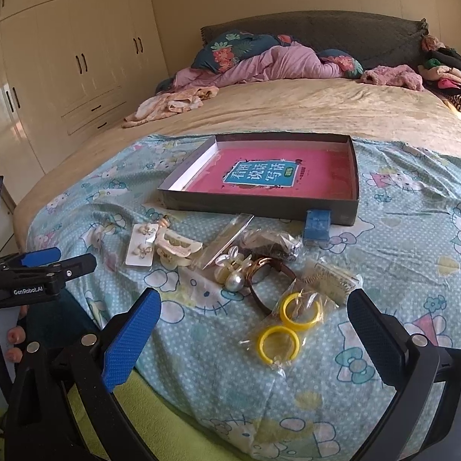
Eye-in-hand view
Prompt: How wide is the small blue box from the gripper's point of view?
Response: 0.029 metres

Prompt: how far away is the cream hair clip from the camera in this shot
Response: 0.275 metres

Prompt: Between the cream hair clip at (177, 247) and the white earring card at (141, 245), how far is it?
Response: 0.058 metres

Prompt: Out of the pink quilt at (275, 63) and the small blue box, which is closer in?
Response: the small blue box

